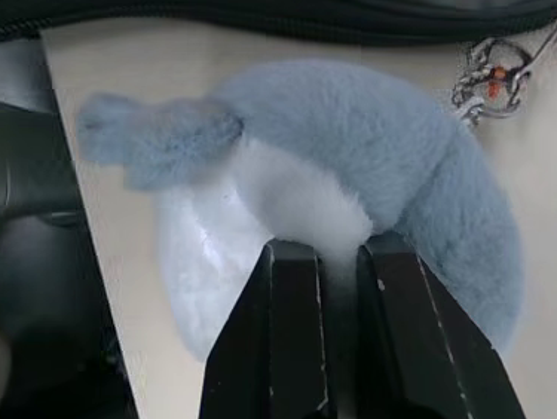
Operator: Which of the two, the spot at pixel (453, 336) or the spot at pixel (407, 141), is further from the camera?
Robot: the spot at pixel (407, 141)
Operator: Depth estimate for the spot at pixel (473, 330), please.
Robot: about 7.3 cm
Operator: In three-dimensional space, how far apart are the spot at pixel (507, 113) and the spot at pixel (473, 330)?
Robot: about 12.2 cm
Operator: Depth reading at the spot at pixel (507, 113)?
Robot: about 17.8 cm
Operator: is the spot at pixel (222, 155) further away than 20 cm from cam
Robot: no
Operator: Between the spot at pixel (407, 141) and the spot at pixel (453, 336), what's the distance?
Robot: about 3.9 cm
Operator: Estimate the distance that separates the spot at pixel (271, 300) and the spot at pixel (253, 226).
Robot: about 2.2 cm
